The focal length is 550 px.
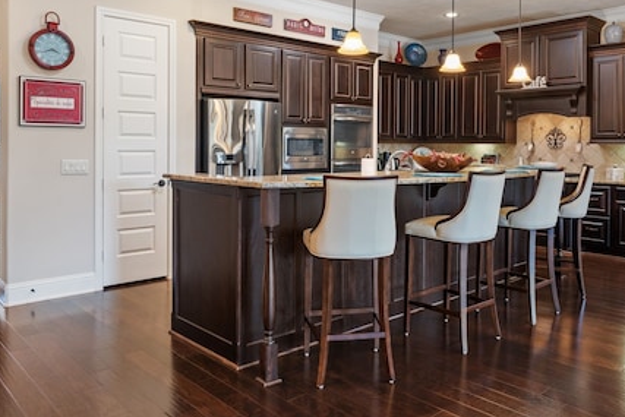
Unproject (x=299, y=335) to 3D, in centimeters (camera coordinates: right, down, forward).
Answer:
(-7, 76, 336)

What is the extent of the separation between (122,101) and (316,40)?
2409mm

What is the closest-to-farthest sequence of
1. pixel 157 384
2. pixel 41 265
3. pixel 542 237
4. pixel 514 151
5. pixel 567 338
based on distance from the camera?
1. pixel 157 384
2. pixel 567 338
3. pixel 41 265
4. pixel 542 237
5. pixel 514 151

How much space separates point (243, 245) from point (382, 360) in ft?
3.43

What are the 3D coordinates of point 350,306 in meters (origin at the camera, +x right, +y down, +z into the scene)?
(0.25, 0.63, 3.57)

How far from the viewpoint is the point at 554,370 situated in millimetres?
3005

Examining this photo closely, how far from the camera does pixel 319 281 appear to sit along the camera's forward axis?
3414 millimetres

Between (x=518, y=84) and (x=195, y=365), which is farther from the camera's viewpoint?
(x=518, y=84)

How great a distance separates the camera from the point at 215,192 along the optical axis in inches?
126

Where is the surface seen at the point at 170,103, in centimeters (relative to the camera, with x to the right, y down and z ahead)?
(-131, -98, 507)

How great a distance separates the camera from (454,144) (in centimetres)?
795

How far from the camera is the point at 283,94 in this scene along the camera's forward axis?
5.84 metres

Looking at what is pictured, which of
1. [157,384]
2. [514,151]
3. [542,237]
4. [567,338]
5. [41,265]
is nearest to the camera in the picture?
[157,384]

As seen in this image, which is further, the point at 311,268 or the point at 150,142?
the point at 150,142

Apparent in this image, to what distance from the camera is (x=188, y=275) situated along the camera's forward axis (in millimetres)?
3564

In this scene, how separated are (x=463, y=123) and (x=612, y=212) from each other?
2422mm

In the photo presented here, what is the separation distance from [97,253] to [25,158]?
97 centimetres

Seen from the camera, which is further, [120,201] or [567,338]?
[120,201]

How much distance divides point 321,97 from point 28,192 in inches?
124

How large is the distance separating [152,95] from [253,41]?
48.3 inches

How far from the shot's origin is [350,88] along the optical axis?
6525 millimetres

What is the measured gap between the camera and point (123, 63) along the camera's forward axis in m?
4.79

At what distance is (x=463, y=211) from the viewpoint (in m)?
3.23
